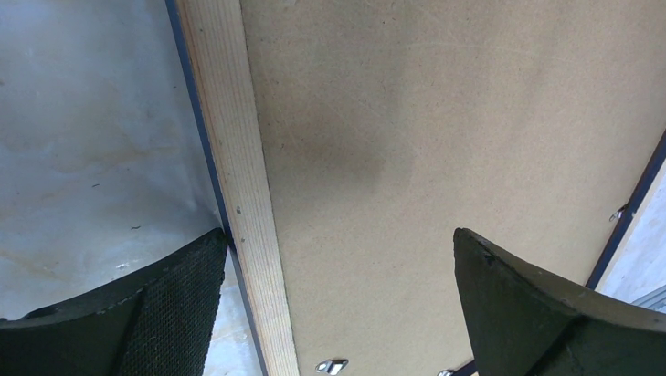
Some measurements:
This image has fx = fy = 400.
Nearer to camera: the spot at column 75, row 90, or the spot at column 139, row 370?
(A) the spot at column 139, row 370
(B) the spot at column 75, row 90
(A)
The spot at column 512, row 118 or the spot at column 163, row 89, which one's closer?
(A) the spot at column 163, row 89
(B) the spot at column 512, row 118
(A)
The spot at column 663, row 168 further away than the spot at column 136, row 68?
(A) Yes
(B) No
(A)
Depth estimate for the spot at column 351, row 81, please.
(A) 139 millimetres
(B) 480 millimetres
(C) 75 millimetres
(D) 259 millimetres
(A)
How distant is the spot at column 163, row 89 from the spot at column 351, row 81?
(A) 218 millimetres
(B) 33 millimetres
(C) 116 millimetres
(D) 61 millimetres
(D)
